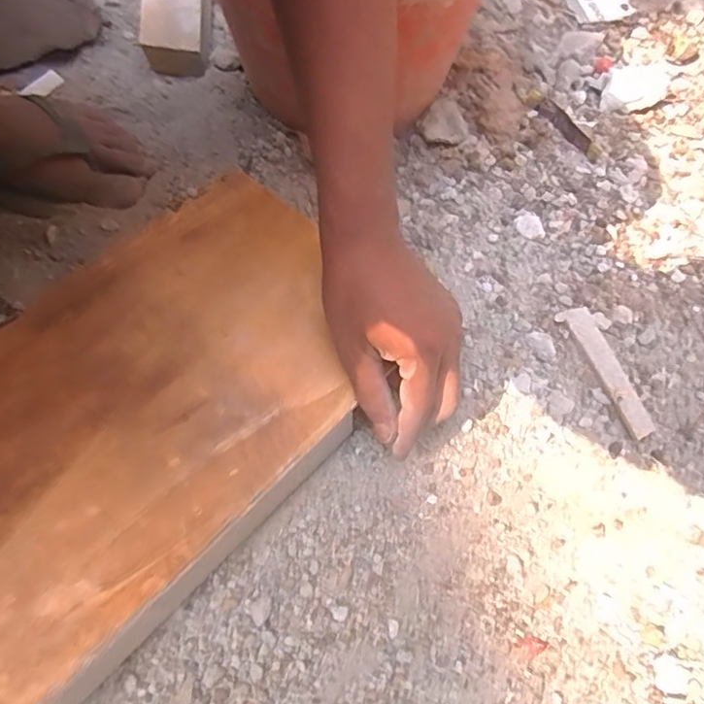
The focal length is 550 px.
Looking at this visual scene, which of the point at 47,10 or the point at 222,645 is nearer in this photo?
the point at 222,645

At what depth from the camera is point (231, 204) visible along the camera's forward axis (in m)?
0.46

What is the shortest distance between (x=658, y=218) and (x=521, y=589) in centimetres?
34.9

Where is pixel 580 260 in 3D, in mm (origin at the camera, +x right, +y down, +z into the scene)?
(198, -80, 464)

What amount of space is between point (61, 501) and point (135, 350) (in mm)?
105

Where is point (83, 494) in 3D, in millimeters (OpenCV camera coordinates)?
(-157, 83, 343)

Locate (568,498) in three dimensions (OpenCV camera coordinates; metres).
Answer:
(0.156, 0.103, 0.393)

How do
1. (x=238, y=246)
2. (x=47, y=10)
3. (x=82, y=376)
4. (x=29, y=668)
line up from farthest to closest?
(x=47, y=10)
(x=238, y=246)
(x=82, y=376)
(x=29, y=668)

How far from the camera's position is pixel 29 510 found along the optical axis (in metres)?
0.34

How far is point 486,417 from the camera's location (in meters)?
0.41

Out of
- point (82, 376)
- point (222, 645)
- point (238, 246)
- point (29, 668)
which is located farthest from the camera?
point (238, 246)

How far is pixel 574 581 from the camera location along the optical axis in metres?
0.37

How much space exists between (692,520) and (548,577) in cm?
11.2

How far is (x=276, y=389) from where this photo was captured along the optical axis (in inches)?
14.56

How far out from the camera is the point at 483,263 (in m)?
0.47

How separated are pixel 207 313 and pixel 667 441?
0.35m

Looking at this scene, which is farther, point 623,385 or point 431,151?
point 431,151

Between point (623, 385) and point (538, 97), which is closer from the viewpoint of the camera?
point (623, 385)

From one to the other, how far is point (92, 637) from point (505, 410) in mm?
290

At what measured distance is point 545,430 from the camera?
408 millimetres

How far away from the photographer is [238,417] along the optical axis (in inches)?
14.28

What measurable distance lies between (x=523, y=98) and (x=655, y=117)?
0.14m

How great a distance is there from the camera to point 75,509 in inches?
13.40
